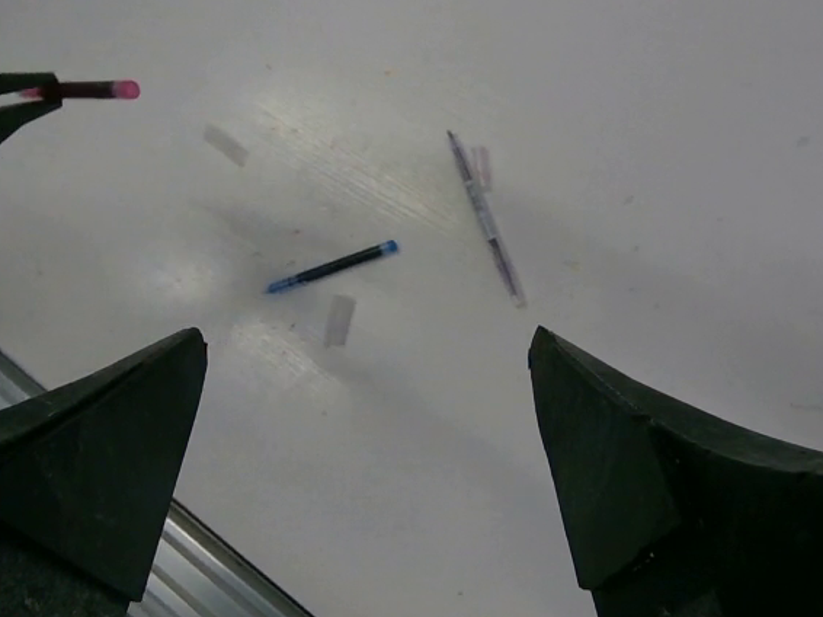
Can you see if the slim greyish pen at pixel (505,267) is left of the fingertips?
nope

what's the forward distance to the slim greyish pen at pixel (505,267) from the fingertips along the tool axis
I'd say 7.8 inches.

